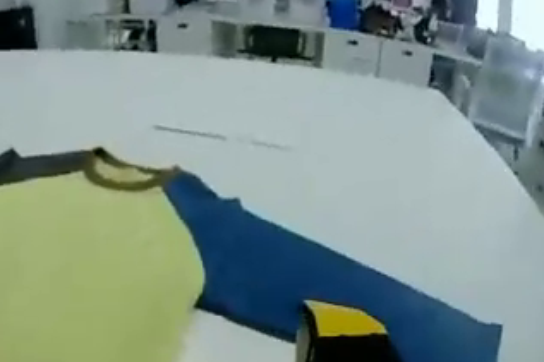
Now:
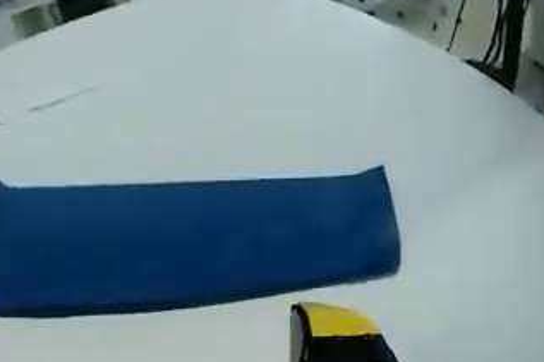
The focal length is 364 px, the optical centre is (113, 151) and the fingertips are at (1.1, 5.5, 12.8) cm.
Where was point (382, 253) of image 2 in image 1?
out of view
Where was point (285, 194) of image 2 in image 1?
[442, 316]
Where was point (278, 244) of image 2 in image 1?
[420, 345]
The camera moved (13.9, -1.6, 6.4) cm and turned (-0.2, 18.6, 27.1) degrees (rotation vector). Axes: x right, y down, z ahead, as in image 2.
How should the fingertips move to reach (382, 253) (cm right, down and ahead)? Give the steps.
Same point in image 1: out of view, so can't triangulate
Estimated depth ≈ 16.0 cm
Right of the camera ≈ 15.3 cm
Down from the camera ≈ 5.8 cm
From the fingertips = (right, down, depth) - fingertips = (15.3, 5.8, 16.0) - (1.1, 5.5, 12.8) = (14.2, 0.3, 3.2) cm
Would the fingertips close on that exact spot? no
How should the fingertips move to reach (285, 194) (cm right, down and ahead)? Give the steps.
Same point in image 1: (442, 316)
Lens distortion: too large to triangulate
Estimated depth ≈ 23.1 cm
Right of the camera ≈ 11.9 cm
Down from the camera ≈ 3.0 cm
From the fingertips = (right, down, depth) - fingertips = (11.9, 3.0, 23.1) - (1.1, 5.5, 12.8) = (10.8, -2.5, 10.3) cm
Would the fingertips close on that exact spot? no
